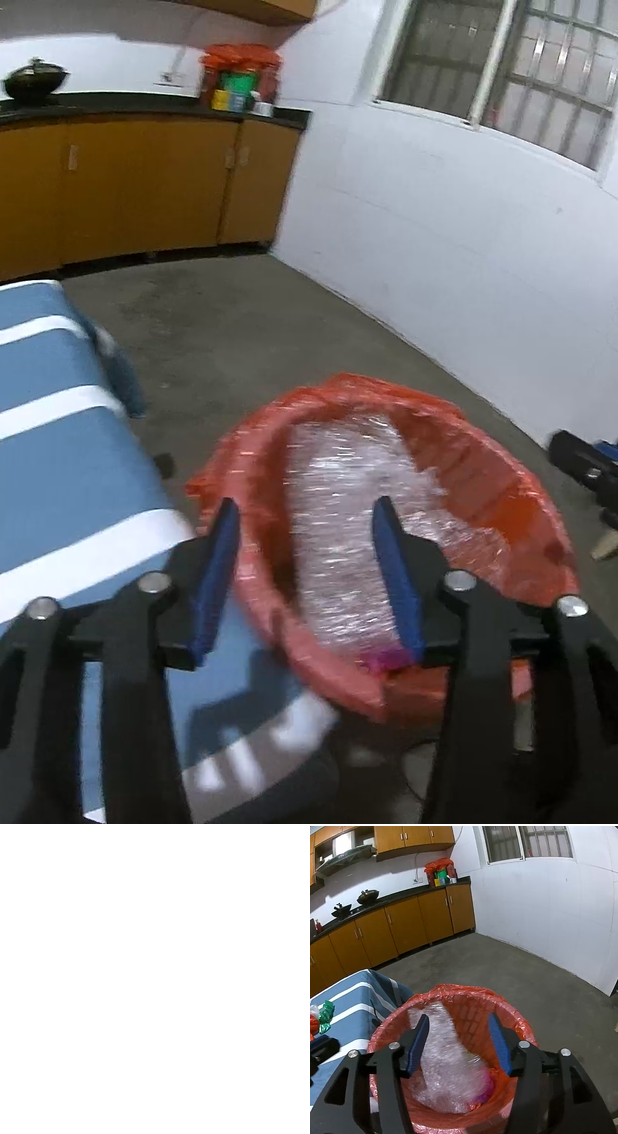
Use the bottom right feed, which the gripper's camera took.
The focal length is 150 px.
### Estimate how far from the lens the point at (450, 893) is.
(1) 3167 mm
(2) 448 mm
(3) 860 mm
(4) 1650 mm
(4)

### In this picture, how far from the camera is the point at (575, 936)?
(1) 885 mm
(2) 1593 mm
(1)

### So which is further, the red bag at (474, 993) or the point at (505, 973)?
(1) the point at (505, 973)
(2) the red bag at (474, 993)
(1)

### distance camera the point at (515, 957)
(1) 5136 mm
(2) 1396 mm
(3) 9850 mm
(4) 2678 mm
(2)

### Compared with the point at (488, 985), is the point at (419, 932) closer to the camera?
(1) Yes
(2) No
(2)

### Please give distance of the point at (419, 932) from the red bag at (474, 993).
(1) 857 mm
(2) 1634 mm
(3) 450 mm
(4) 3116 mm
(2)

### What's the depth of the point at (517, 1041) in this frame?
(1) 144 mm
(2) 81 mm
(2)

